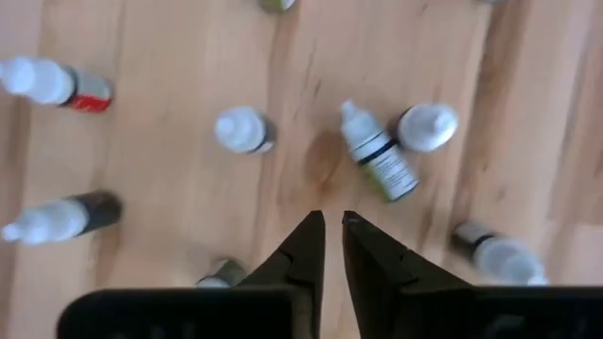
Looking at this image, would you say the white-capped bottle @ (x=428, y=123) sits within 4.4 inches of the gripper's fingertips in a direct line? Yes or no?
yes
With the gripper held fixed, is a leftward move what the small bottle @ (x=53, y=84) needs to line up with it? Yes or no?
no
Would going 0.7 inches forward leave the gripper's fingertips short of the small bottle @ (x=53, y=84)? Yes or no?
yes
